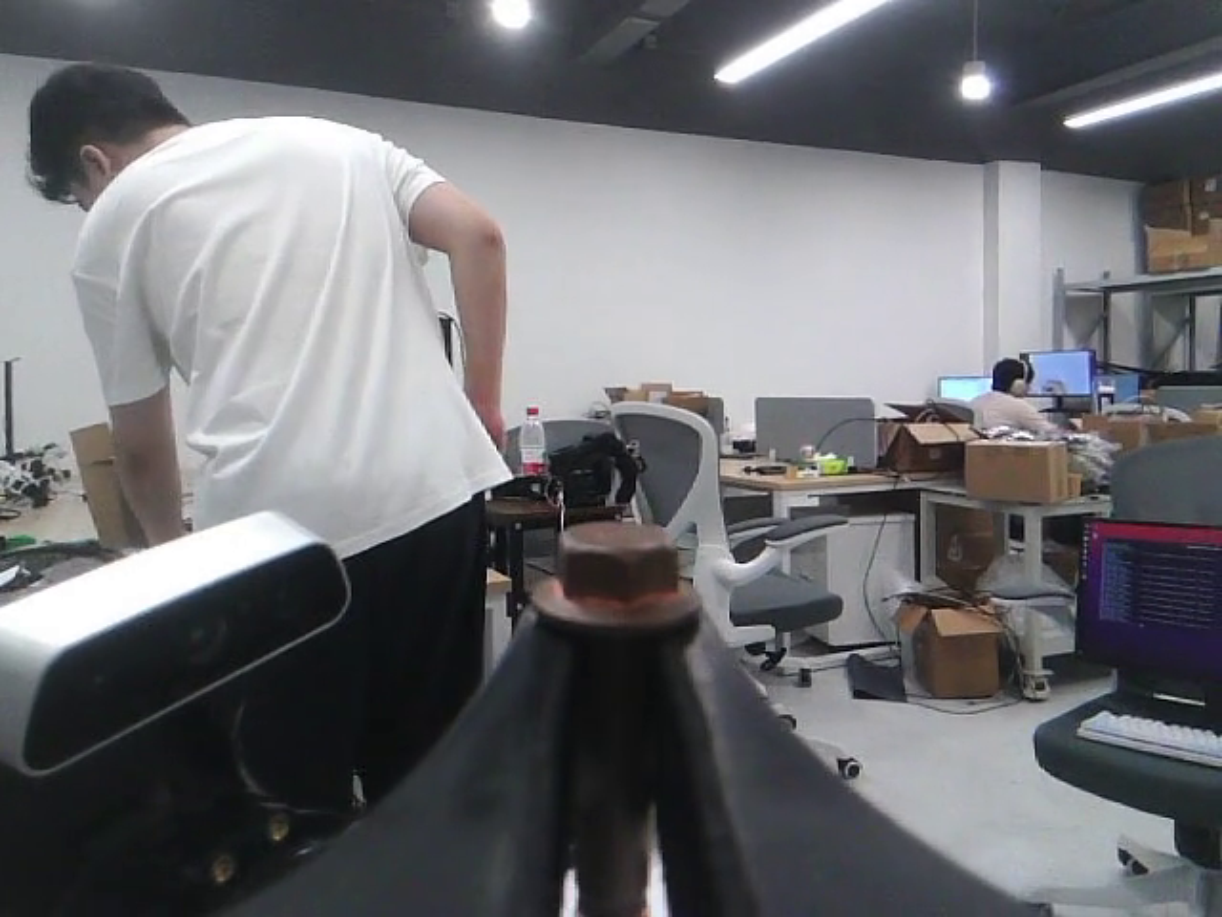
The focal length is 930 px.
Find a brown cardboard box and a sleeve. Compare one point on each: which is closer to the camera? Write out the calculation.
Brown cardboard box: at (1007, 472), depth ≈ 359.6 cm
Sleeve: at (128, 352), depth ≈ 134.1 cm
Depths: 134.1 < 359.6
Closer: sleeve
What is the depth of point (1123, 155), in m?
6.196
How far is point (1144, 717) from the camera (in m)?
1.897
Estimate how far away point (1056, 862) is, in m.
2.210
